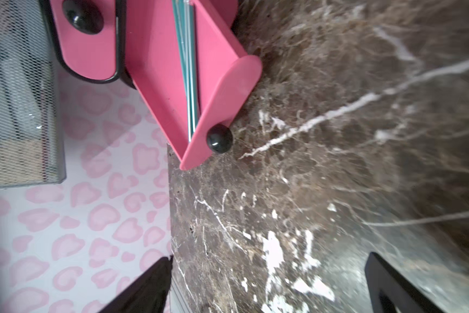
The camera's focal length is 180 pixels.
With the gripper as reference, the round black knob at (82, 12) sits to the left.
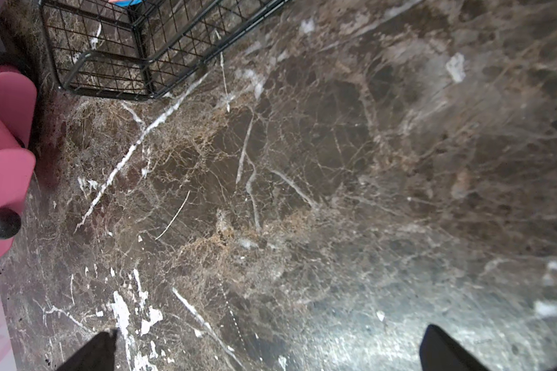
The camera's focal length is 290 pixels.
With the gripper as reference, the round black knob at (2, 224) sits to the left.
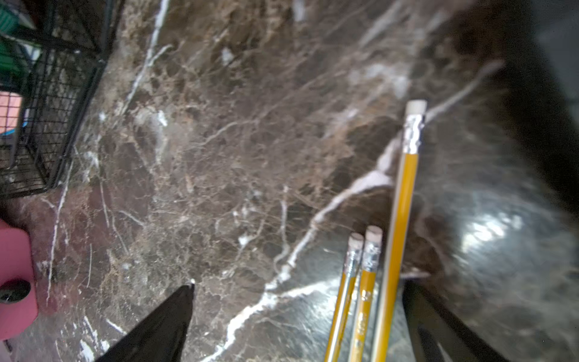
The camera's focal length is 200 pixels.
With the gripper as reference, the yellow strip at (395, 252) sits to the right.
